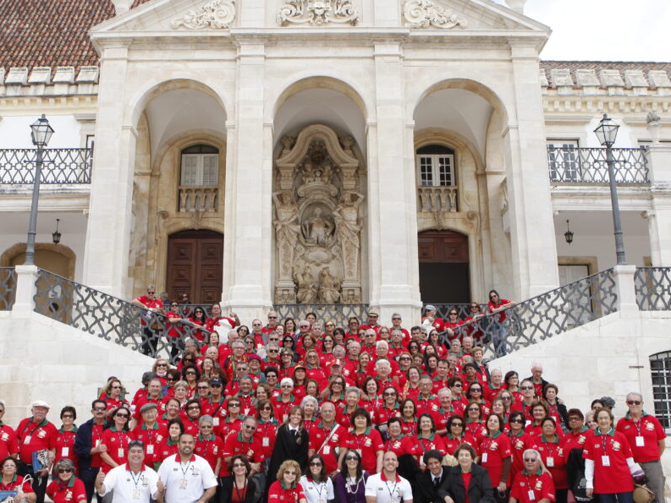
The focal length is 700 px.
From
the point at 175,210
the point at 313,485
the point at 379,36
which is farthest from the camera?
the point at 175,210

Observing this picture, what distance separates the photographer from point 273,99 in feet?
53.1

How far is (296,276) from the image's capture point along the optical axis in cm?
1873

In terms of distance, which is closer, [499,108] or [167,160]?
[499,108]

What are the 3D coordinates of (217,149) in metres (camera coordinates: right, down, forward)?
(-3.44, -2.97, 20.14)

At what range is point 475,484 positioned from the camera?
7184 millimetres

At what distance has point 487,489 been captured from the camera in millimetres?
7180

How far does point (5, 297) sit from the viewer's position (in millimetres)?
12536

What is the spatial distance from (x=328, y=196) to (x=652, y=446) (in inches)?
485

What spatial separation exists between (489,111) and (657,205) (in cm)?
486

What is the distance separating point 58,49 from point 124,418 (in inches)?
750

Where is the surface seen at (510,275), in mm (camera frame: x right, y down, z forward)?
(4680, 633, 19098)

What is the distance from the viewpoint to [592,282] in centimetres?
1306

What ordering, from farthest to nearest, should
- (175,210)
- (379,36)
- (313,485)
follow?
(175,210) > (379,36) > (313,485)

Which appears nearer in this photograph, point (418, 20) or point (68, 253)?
point (418, 20)

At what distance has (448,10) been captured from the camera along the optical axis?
669 inches

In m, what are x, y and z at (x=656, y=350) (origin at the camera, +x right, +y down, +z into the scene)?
(5.54, 1.71, 12.49)

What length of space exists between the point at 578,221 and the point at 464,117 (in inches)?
172

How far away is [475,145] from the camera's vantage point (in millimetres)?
19903

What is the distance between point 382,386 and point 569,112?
15.6 metres

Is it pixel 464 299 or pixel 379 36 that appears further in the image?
pixel 464 299

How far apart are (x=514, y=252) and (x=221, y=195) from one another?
8219 millimetres

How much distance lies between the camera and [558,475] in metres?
7.73
